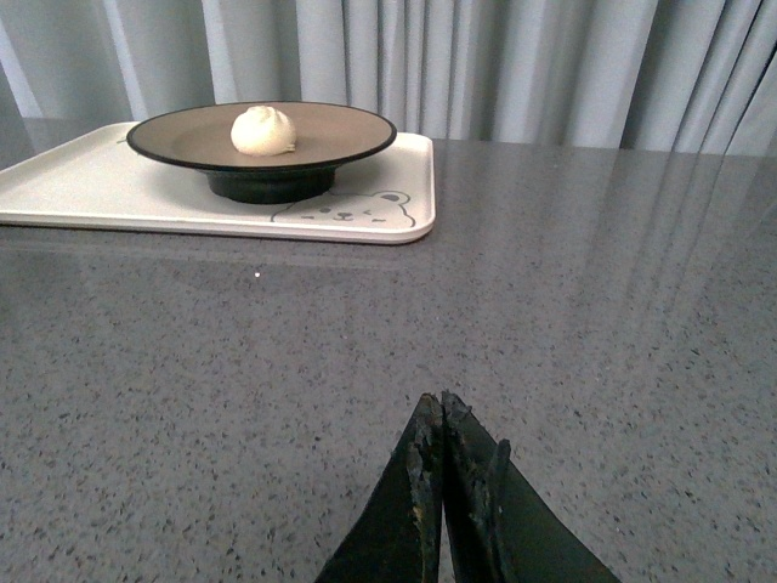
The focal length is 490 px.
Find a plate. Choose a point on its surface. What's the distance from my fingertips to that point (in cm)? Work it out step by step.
Where the fingertips would meet: at (427, 406), depth ≈ 10.0 cm
Plate: at (335, 134), depth ≈ 46.9 cm
Ahead = object depth − fingertip depth = 46.9 − 10.0 = 36.9 cm
Right of the fingertips ≈ -6.0 cm
Down from the fingertips ≈ -18.1 cm
Straight-line distance = √(ahead² + right² + down²) = √(36.9² + (-6.0)² + (-18.1)²) = 41.5 cm
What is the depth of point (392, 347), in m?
0.249
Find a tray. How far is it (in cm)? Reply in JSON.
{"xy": [90, 182], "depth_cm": 43.5}
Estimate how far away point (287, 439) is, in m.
0.195
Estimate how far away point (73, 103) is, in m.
0.657
